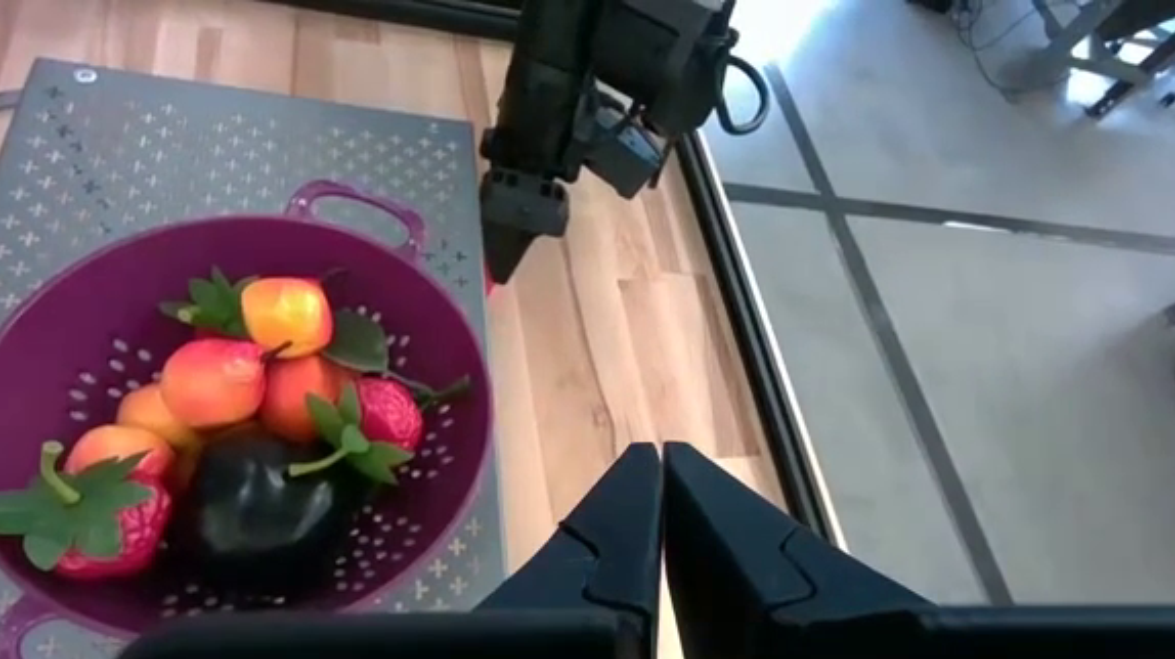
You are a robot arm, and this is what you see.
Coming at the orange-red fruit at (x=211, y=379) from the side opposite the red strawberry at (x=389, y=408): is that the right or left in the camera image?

Left

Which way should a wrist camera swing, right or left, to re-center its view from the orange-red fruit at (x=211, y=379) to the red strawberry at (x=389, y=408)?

Right

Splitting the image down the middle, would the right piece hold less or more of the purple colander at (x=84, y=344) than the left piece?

Less

